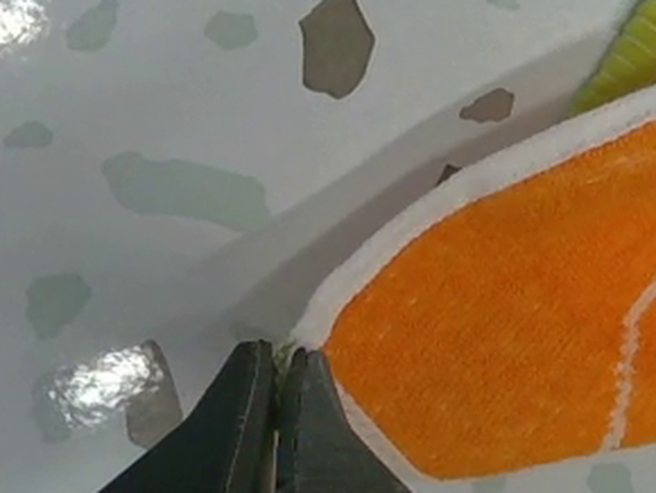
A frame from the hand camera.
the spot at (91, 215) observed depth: 16.5 cm
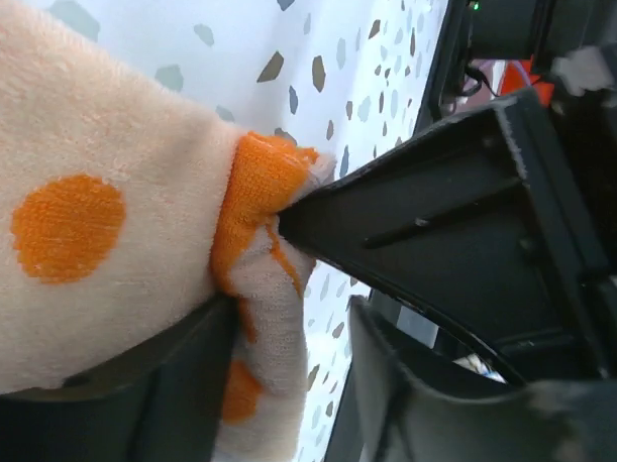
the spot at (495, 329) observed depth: 10.1 cm
